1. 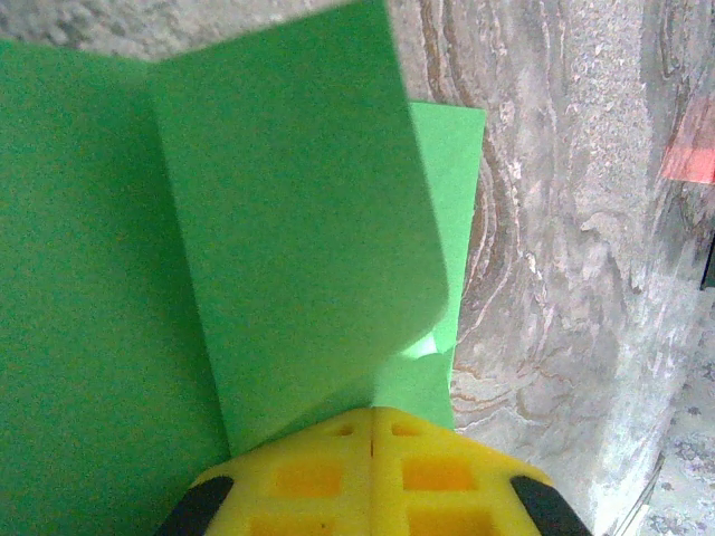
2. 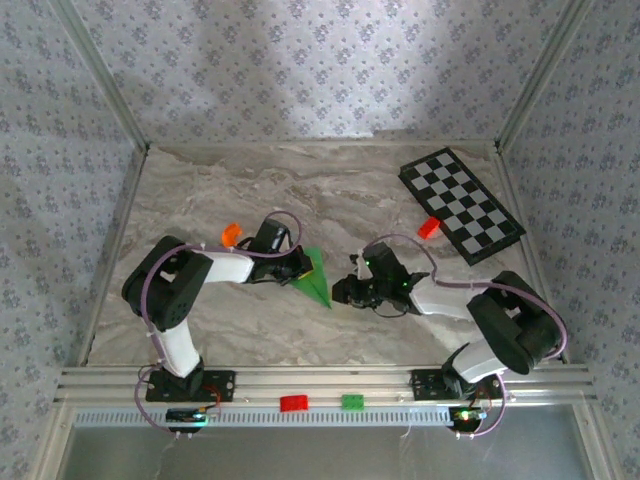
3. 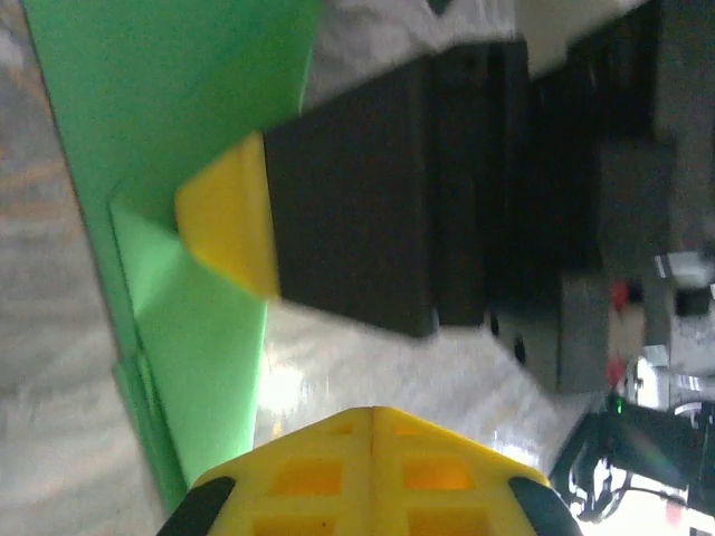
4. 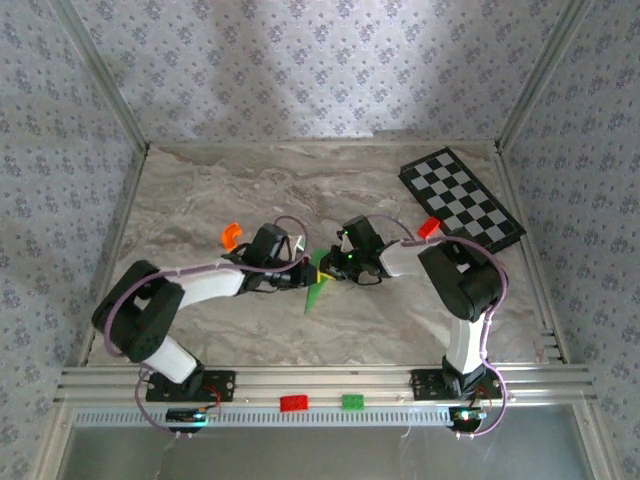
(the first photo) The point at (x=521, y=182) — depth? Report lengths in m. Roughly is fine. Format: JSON {"value_m": 0.11}
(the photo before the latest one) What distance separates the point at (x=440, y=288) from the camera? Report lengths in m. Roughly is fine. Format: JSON {"value_m": 0.10}
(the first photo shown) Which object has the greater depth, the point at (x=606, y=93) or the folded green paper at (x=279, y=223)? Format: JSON {"value": "point at (x=606, y=93)"}
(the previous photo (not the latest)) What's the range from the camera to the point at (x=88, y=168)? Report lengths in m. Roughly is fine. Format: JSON {"value_m": 0.10}
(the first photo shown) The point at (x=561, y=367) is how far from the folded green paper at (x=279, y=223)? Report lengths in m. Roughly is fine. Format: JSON {"value_m": 0.15}
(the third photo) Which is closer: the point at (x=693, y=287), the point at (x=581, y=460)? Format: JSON {"value": "point at (x=693, y=287)"}
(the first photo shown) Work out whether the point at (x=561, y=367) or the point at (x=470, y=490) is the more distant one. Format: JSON {"value": "point at (x=561, y=367)"}
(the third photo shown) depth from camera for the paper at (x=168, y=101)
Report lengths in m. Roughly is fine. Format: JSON {"value_m": 0.11}
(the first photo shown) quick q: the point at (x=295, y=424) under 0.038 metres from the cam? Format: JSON {"value": false}
